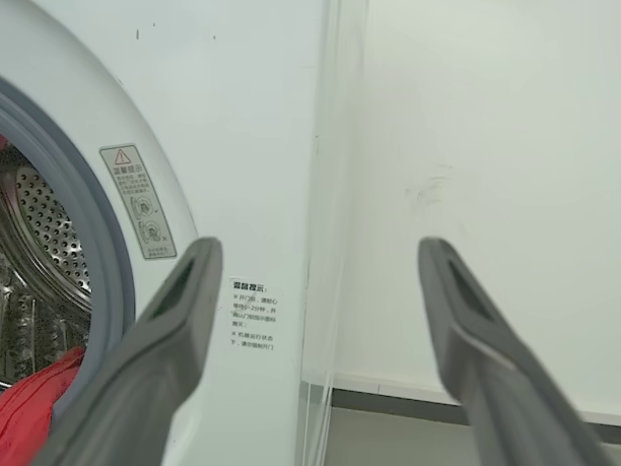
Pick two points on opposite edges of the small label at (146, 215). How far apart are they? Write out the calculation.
Physical span ≈ 8.2 cm
Endpoints: (117, 146), (164, 257)
Span in pixels = √((164 - 117)² + (257 - 146)²) = 121 px
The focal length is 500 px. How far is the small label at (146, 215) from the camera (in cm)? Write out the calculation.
Distance from the camera = focal length × physical span / span in pixels = 500 × 8.2 / 121 = 33.9 cm
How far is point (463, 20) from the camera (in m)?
0.847
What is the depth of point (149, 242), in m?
0.352
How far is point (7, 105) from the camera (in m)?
0.337
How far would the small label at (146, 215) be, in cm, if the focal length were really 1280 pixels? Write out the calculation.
Distance from the camera = focal length × physical span / span in pixels = 1280 × 8.2 / 121 = 86.7 cm
